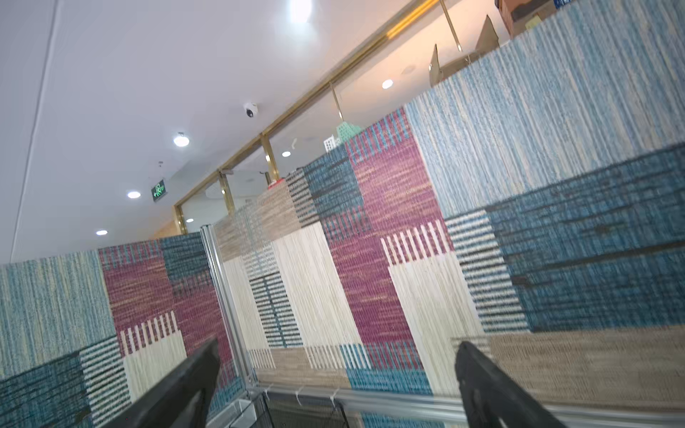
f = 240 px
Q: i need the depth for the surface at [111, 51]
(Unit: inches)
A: about 53.7 inches
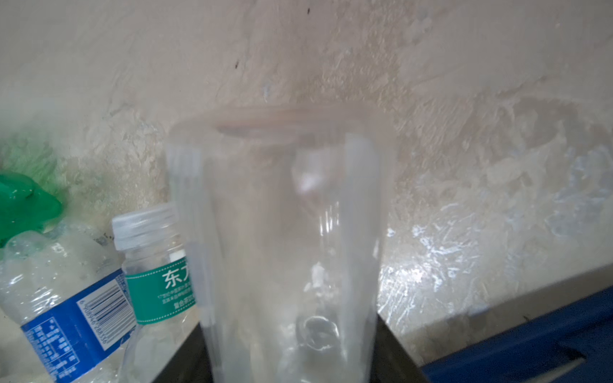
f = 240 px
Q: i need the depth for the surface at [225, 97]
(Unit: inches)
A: about 6.3 inches
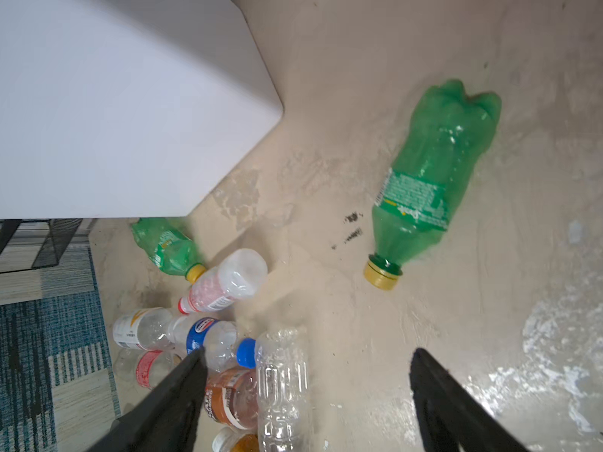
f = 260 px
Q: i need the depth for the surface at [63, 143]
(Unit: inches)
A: about 9.3 inches
